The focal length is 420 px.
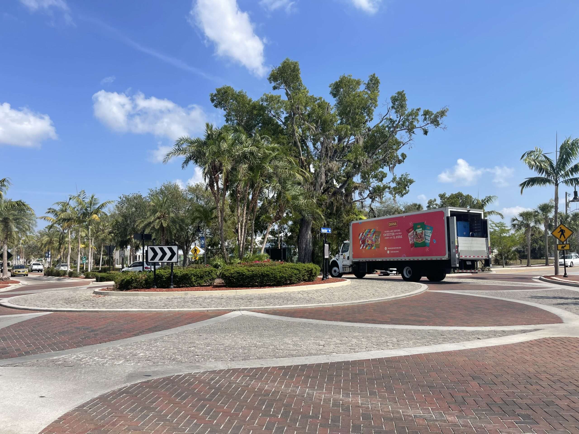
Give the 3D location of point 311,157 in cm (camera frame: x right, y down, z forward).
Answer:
(176, -478, 3331)

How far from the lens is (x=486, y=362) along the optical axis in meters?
6.21

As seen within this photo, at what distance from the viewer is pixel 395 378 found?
218 inches

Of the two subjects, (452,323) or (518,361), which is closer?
(518,361)

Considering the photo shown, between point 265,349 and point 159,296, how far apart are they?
9.12 meters

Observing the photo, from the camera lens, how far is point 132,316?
37.3 ft

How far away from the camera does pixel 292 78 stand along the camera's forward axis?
32344 mm

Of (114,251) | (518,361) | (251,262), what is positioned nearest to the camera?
(518,361)

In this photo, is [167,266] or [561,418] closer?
[561,418]

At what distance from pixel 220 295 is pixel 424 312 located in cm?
722

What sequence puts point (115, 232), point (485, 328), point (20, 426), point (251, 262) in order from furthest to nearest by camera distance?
point (115, 232) > point (251, 262) > point (485, 328) > point (20, 426)

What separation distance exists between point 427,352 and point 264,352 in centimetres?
271

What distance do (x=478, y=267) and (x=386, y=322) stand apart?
29551mm

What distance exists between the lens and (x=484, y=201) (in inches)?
1981

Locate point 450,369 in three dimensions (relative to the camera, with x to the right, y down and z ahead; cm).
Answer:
(227, 215, 588)

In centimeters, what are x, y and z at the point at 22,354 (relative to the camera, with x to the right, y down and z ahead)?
(-457, 235, 712)

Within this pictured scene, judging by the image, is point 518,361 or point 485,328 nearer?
point 518,361

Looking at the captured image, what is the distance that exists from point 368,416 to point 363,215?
126 feet

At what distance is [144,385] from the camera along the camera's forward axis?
5.32m

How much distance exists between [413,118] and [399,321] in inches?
1059

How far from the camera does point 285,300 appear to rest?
1378cm

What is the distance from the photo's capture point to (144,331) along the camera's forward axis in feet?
29.8

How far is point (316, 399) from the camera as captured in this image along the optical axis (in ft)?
15.6
